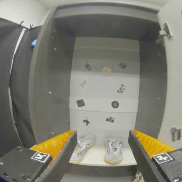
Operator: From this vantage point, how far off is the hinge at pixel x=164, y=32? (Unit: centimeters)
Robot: 20.7
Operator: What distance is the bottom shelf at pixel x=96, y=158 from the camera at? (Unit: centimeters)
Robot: 30.3
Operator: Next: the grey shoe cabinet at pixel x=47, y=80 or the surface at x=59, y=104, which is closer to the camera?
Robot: grey shoe cabinet at pixel x=47, y=80
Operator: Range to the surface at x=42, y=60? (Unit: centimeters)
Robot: 26.8
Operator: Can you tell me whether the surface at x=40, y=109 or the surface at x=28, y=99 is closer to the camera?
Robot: surface at x=40, y=109
